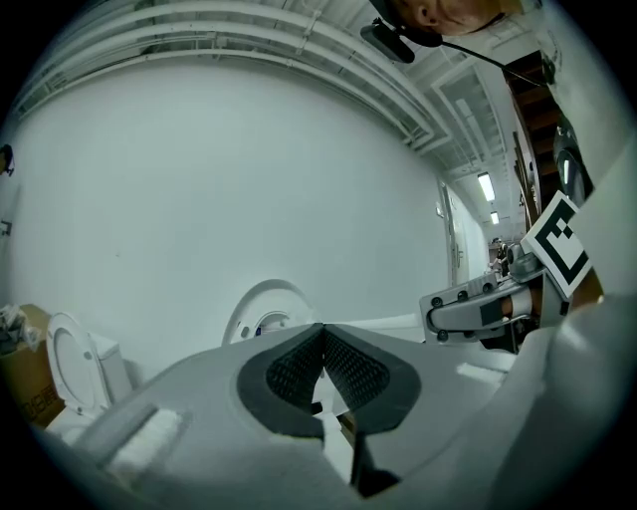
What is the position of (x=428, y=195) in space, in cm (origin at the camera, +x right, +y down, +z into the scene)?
(121.0, -63.3, 140.6)

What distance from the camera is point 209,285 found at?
49.3 centimetres

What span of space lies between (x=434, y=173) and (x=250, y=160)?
2.220 meters

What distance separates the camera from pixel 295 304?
562 millimetres

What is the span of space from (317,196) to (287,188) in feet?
0.519

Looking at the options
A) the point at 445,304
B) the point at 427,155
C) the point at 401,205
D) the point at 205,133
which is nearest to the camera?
the point at 445,304

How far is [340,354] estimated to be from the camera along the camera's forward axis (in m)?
0.082

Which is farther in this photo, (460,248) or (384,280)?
(460,248)

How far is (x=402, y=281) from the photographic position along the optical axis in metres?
1.012

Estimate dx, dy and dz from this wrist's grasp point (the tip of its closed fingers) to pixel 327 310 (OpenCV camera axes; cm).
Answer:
(3.1, 23.2, 59.9)

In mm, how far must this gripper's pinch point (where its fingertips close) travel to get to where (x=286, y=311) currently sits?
465

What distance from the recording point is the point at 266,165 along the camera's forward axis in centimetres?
63.6

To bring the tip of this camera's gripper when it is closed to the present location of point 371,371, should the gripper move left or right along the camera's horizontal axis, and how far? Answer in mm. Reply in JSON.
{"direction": "right", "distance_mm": 17}

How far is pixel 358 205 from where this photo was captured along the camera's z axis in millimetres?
871

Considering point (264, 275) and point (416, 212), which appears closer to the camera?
point (264, 275)

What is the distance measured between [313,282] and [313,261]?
3.85 inches

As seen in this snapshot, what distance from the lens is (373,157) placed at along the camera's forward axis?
40.04 inches

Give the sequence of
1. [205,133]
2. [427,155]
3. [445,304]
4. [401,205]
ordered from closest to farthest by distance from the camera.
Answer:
1. [445,304]
2. [205,133]
3. [401,205]
4. [427,155]

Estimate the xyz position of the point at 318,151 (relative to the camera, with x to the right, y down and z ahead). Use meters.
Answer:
(-0.012, -0.587, 0.780)

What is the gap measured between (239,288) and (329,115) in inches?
49.72

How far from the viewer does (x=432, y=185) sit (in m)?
1.510

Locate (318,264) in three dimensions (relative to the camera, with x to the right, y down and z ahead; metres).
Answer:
(-0.010, 0.057, 0.708)

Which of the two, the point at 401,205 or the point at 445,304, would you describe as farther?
the point at 401,205

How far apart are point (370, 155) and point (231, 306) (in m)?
1.294

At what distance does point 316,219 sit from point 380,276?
1.765ft

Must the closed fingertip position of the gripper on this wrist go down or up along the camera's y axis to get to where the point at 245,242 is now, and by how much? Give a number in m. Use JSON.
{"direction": "up", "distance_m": 0.093}

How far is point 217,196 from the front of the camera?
532 millimetres
